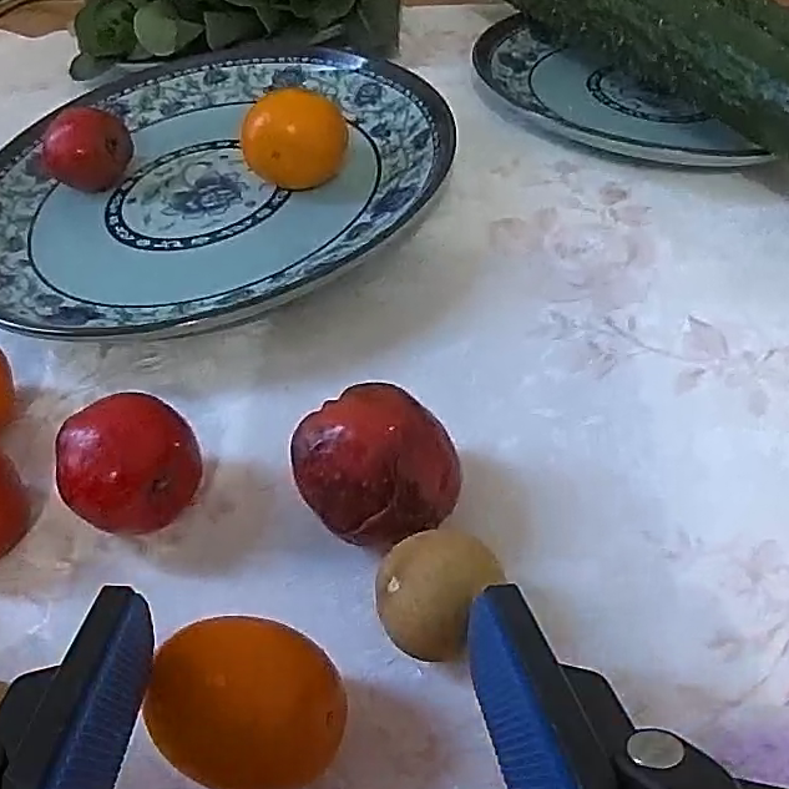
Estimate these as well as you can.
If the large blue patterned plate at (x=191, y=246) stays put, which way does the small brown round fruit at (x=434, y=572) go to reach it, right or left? Left
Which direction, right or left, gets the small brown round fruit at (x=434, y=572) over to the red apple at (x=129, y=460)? Left
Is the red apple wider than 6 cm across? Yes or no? No
